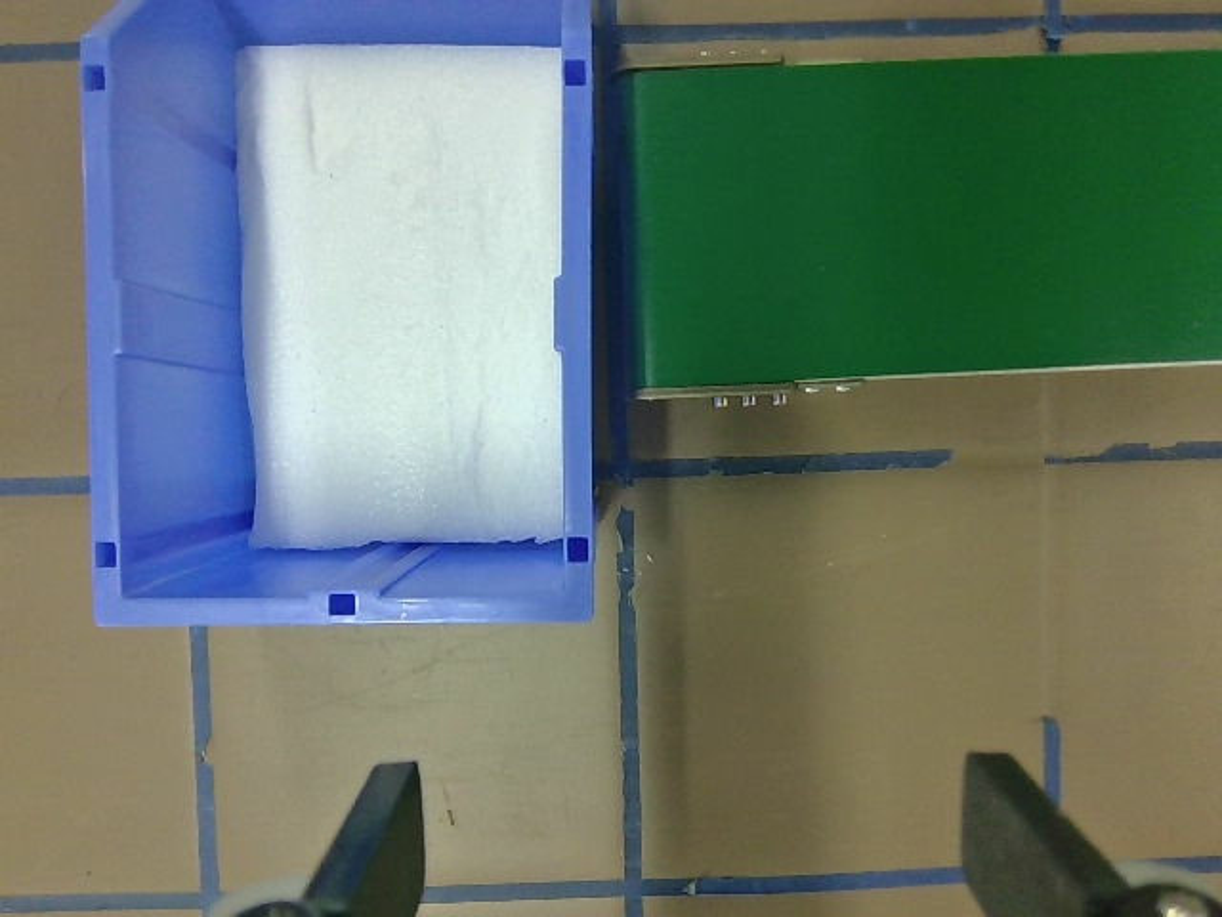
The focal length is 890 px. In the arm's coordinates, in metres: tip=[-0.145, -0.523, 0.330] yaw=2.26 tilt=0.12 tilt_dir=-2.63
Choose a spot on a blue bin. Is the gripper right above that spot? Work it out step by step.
Blue bin: at (172, 457)
Going straight down, the gripper lands at: (632, 567)
Error right in the image ~ -0.207 m
Error up in the image ~ 0.065 m
Image right, in the arm's axes = (cos(yaw), sin(yaw)) = (cos(2.26), sin(2.26)) = (-0.636, 0.772)
Image up, in the arm's axes = (-sin(yaw), cos(yaw)) = (-0.772, -0.636)
Move = error right * image right + error up * image up = -0.207 * (-0.636, 0.772) + 0.065 * (-0.772, -0.636) = (0.081, -0.201) m
New position = tip + move = (-0.145, -0.523) + (0.081, -0.201) = (-0.064, -0.724) m
Distance to move = sqrt(0.081**2 + (-0.201)**2) = 0.217 m
Lined up (within 0.02 m)? 0.217 >= 0.02, so no
